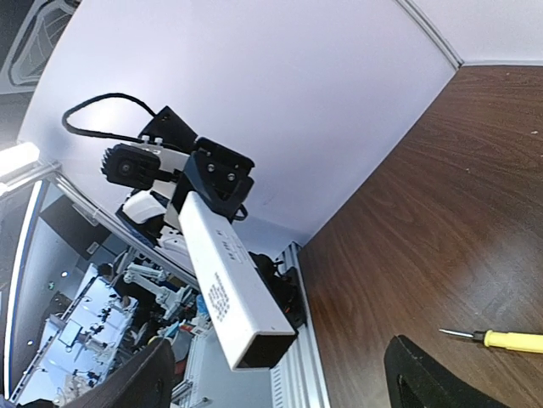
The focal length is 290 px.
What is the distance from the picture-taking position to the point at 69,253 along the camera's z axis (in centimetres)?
409.5

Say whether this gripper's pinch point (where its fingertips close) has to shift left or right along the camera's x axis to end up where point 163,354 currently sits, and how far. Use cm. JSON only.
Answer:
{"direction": "left", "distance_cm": 4.1}

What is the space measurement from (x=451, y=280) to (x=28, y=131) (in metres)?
1.122

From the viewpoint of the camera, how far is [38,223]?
3.606 metres

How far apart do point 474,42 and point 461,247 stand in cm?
54.7

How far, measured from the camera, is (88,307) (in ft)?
10.104

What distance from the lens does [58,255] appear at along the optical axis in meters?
4.000

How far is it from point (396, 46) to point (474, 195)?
48.9 centimetres

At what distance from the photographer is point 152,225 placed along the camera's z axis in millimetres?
583

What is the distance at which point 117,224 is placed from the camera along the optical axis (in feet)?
2.577

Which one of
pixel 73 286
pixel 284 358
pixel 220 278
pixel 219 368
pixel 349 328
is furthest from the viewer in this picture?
pixel 73 286

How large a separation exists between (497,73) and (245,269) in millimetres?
678

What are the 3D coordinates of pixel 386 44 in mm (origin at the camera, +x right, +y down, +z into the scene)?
(295, -418, 650)

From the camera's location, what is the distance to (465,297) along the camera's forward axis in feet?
0.987

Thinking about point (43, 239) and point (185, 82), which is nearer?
point (185, 82)

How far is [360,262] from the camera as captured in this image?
21.04 inches

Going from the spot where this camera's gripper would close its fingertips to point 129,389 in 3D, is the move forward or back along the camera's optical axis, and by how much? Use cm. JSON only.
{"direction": "back", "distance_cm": 3.2}

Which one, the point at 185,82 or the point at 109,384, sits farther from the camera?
the point at 185,82

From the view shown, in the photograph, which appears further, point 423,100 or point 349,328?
point 423,100

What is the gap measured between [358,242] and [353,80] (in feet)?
1.356

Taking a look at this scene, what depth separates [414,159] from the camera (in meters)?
0.583

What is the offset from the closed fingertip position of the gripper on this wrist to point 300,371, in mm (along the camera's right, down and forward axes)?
(44, 252, 366)

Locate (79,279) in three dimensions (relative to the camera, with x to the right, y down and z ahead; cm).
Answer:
(-345.5, 136.1, 414.0)

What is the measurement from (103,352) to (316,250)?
3.342m

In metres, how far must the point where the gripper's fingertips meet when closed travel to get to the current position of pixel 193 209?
0.142

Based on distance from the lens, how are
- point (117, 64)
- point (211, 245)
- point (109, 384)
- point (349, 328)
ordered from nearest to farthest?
point (109, 384) < point (211, 245) < point (349, 328) < point (117, 64)

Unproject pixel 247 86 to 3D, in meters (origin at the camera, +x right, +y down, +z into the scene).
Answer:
(-0.070, -0.287, 0.677)
